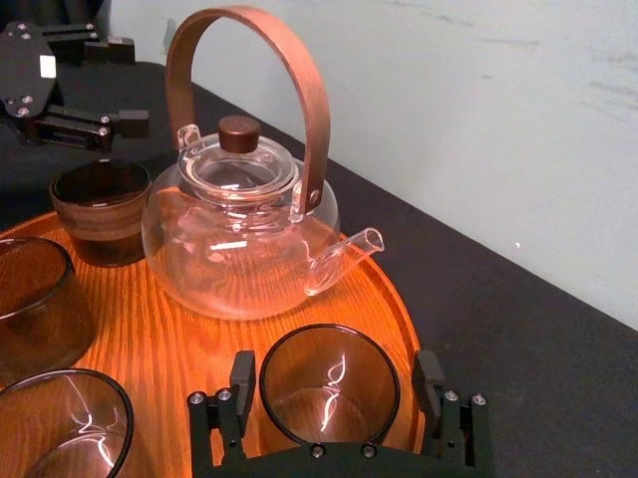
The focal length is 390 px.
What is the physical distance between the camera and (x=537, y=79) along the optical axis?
307 mm

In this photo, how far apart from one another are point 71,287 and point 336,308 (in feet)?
0.57

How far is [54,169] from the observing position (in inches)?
16.37

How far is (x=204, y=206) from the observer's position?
25.0 cm

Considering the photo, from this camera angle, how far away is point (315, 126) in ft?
0.69

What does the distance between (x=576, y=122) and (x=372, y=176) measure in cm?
21.9

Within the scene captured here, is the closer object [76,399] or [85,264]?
[76,399]

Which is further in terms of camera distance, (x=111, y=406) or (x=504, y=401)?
(x=504, y=401)

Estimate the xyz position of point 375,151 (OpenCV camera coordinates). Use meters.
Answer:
(0.063, -0.108, 0.454)

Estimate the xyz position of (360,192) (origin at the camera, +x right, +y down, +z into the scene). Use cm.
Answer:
(4.4, -6.0, 44.6)

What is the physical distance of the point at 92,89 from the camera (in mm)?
606

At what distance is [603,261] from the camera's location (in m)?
0.33

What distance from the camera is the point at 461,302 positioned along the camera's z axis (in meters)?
0.32

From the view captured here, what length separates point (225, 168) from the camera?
256 mm

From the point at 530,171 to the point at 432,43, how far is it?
14.7 centimetres

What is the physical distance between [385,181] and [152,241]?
279 mm

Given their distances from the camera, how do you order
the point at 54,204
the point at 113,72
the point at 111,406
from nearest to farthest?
the point at 111,406
the point at 54,204
the point at 113,72

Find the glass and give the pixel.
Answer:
(329,384)
